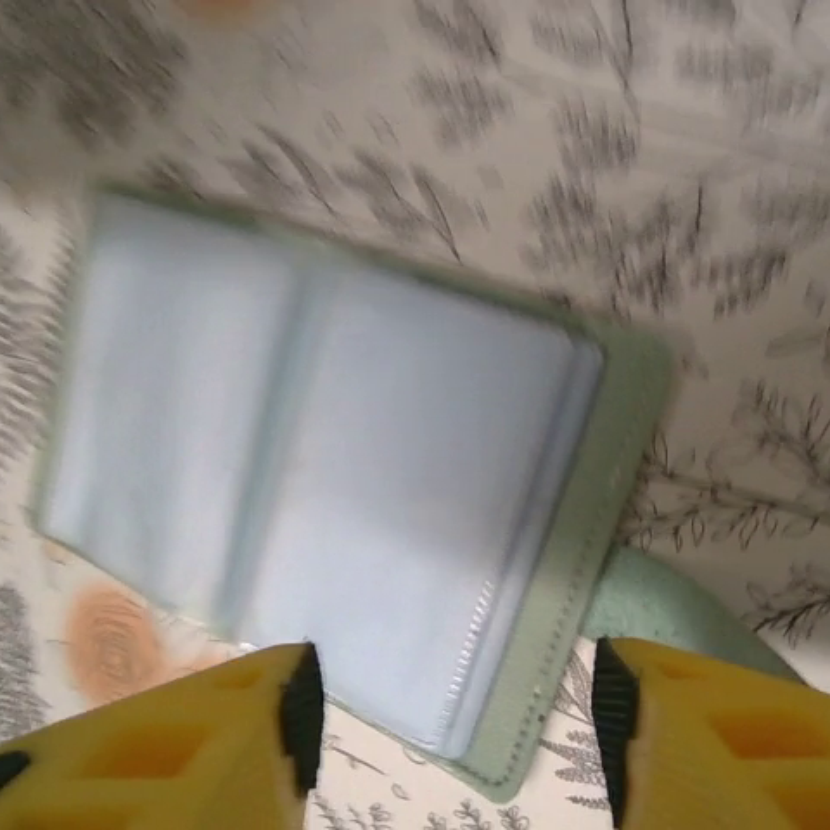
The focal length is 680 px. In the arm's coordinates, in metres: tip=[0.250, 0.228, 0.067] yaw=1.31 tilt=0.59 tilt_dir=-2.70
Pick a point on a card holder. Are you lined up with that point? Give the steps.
Card holder: pixel (317, 441)
Spot straight below the gripper: (553, 584)
Offset right in the image ≈ -0.055 m
Offset up in the image ≈ 0.030 m
Image right, in the arm's axes = (cos(yaw), sin(yaw)) = (cos(1.31), sin(1.31)) = (0.258, 0.966)
Image up, in the arm's axes = (-sin(yaw), cos(yaw)) = (-0.966, 0.258)
Move = offset right * image right + offset up * image up = -0.055 * (0.258, 0.966) + 0.030 * (-0.966, 0.258) = (-0.043, -0.045) m
New position = tip + move = (0.250, 0.228) + (-0.043, -0.045) = (0.207, 0.183) m
Distance to move = sqrt((-0.043)^2 + (-0.045)^2) = 0.062 m
Lined up (within 0.02 m)? 0.062 >= 0.02, so no
